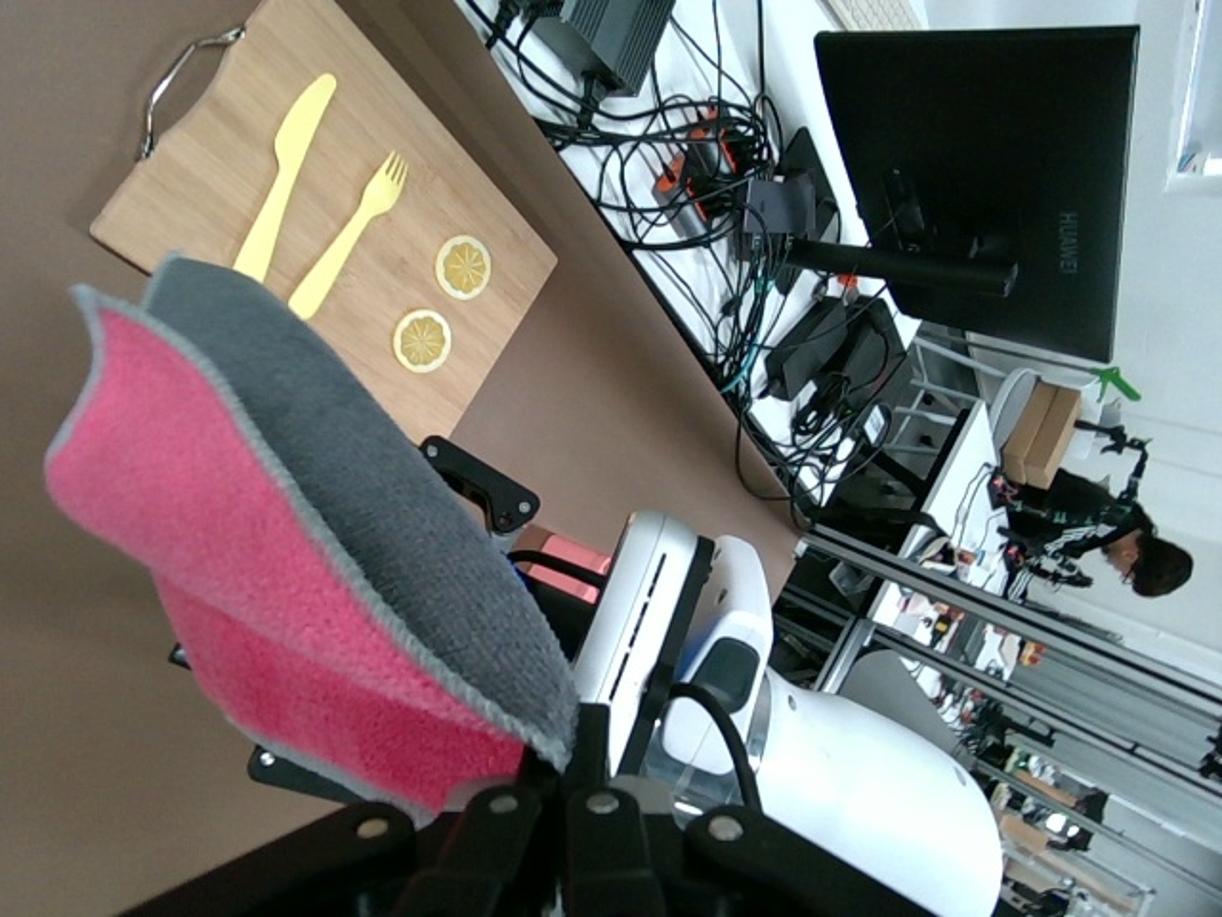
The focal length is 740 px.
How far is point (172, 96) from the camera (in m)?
0.50
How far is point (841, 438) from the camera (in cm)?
135.7
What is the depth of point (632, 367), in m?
0.93
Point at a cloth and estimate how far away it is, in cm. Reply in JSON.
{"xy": [346, 610], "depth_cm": 14.7}
